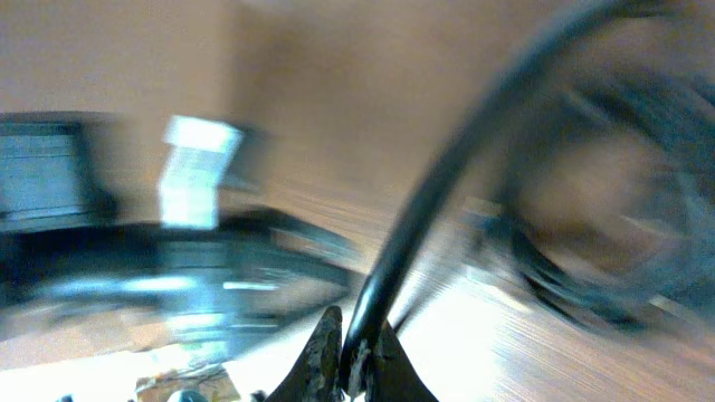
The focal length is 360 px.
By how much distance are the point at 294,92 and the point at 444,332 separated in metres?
0.401

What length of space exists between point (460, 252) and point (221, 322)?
0.597 ft

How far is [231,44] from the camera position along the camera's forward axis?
0.817m

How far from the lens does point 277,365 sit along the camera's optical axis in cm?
55.7

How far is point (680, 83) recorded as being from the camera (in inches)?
7.09

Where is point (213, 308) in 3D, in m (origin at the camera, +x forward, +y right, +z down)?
(0.193, -0.075, 0.059)

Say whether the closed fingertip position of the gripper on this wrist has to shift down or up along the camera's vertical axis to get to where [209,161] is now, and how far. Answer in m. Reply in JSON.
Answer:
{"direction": "up", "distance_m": 0.059}

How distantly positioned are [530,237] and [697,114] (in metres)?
0.106

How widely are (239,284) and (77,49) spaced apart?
29.45 inches

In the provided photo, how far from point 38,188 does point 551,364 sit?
1.042 ft

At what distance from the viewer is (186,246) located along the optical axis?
20.8 cm

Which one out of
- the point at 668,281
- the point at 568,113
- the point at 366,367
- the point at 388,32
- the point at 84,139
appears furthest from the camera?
the point at 388,32

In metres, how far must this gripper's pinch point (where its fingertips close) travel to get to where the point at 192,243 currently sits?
0.144

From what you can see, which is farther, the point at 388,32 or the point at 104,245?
the point at 388,32

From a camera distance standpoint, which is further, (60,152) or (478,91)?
(478,91)

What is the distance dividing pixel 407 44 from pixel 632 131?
0.212 m

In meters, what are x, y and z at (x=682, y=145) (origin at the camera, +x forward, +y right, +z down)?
(0.178, 0.163, -0.027)

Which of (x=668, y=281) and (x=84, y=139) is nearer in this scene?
(x=668, y=281)

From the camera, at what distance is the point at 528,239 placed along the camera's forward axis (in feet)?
0.790

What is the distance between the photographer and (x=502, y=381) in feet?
0.832

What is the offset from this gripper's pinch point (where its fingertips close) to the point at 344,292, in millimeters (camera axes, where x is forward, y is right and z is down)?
(114, -5, 18)

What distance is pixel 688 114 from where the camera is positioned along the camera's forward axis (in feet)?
0.580

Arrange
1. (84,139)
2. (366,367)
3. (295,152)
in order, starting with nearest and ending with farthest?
(366,367) < (84,139) < (295,152)

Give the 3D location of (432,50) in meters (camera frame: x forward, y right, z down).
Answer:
(0.317, 0.069, -0.131)

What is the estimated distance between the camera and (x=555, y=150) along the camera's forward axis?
0.229 meters

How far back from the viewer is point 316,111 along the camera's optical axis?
19.01 inches

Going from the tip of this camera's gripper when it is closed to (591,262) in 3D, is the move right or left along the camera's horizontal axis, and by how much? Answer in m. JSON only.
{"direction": "right", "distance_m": 0.139}
